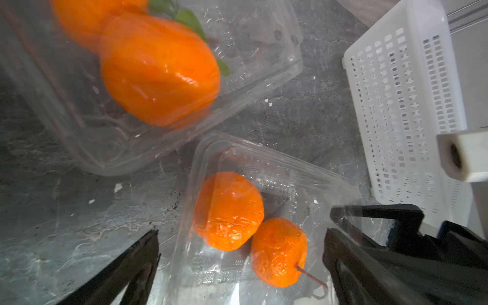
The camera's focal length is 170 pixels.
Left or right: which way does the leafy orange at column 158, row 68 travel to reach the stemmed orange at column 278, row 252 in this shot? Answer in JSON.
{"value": "right"}
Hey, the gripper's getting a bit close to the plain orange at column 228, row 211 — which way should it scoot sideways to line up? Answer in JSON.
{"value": "left"}
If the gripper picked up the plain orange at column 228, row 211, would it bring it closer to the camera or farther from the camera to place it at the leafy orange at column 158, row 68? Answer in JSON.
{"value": "closer"}
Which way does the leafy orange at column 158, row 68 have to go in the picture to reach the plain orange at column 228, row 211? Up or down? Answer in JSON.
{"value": "down"}
